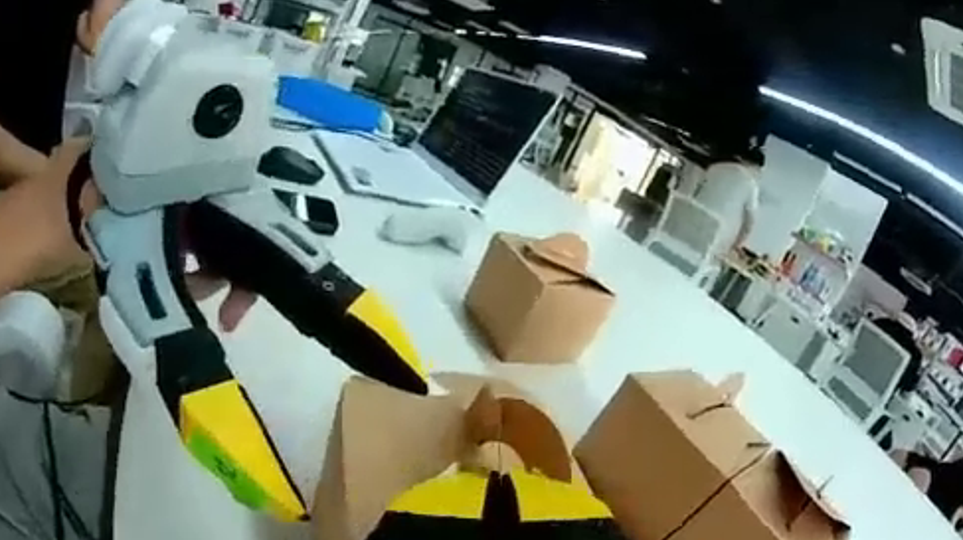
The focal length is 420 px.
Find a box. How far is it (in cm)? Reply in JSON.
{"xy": [538, 307], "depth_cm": 34.1}
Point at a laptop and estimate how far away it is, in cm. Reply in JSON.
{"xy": [489, 115], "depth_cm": 77.1}
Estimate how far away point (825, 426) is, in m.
0.56
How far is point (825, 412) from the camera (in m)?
0.63
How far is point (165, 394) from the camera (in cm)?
9.3
